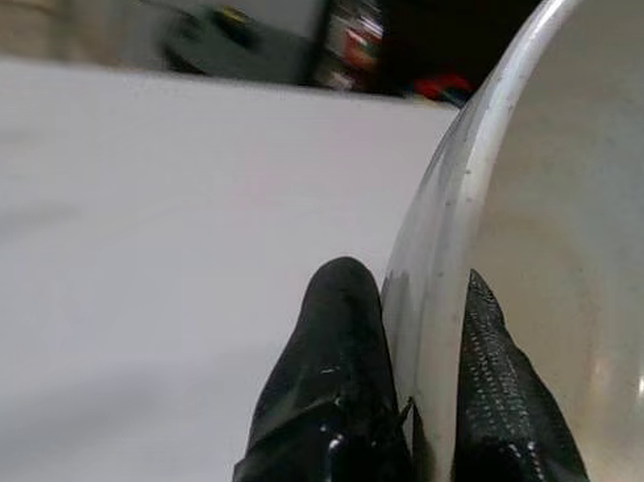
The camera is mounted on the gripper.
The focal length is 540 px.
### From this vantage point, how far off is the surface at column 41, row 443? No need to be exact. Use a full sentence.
Relative to the camera, the surface at column 41, row 443 sits at a depth of 21 centimetres.

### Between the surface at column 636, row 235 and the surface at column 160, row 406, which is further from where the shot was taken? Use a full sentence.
Out of the surface at column 160, row 406 and the surface at column 636, row 235, the one further from the camera is the surface at column 160, row 406.

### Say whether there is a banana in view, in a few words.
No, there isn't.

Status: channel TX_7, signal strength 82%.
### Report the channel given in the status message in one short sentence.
The channel is TX_7.

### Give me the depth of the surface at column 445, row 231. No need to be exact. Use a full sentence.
Along the camera's viewing axis, the surface at column 445, row 231 is 6 centimetres out.

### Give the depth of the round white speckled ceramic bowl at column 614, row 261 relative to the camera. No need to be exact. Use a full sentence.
The picture puts the round white speckled ceramic bowl at column 614, row 261 at a depth of 14 centimetres.

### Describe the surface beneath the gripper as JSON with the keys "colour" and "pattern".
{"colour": "white", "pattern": "plain"}

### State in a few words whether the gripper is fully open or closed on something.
Closed on a rim.

